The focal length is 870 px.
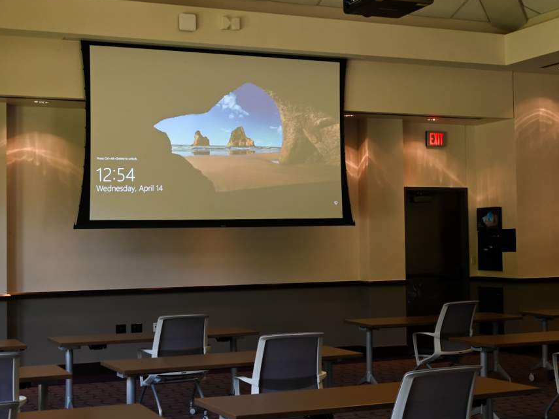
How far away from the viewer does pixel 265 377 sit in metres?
5.48

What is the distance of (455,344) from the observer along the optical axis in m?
9.35

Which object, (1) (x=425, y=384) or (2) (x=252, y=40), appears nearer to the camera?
(1) (x=425, y=384)

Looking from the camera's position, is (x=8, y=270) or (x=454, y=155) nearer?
(x=8, y=270)

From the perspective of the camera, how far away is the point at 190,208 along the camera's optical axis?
9.20 meters

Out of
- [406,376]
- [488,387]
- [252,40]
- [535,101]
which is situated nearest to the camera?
[406,376]

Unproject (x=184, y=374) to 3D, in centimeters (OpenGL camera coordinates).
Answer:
(-75, -132, -710)

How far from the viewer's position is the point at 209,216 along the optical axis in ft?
30.4

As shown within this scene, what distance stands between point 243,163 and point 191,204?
28.9 inches

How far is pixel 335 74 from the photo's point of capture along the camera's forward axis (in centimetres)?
973

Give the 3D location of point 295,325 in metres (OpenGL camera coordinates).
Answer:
(0.20, -1.44, -10.92)

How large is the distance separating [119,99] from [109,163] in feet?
2.15

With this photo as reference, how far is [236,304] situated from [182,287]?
27.6 inches

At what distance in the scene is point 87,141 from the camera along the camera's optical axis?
28.8ft

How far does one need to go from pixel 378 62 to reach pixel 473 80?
1369mm

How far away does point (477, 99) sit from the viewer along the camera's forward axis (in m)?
10.6

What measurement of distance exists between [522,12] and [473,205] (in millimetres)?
2822

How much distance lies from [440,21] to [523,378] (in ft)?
13.9

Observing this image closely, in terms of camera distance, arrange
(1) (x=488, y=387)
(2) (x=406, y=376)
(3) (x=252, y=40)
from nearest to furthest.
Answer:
(2) (x=406, y=376) → (1) (x=488, y=387) → (3) (x=252, y=40)

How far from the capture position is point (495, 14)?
10.2 m

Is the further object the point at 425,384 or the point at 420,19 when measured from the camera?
the point at 420,19

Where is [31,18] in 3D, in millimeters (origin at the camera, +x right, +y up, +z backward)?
(-2335, 1803, -8429)

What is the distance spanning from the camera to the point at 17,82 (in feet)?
28.6
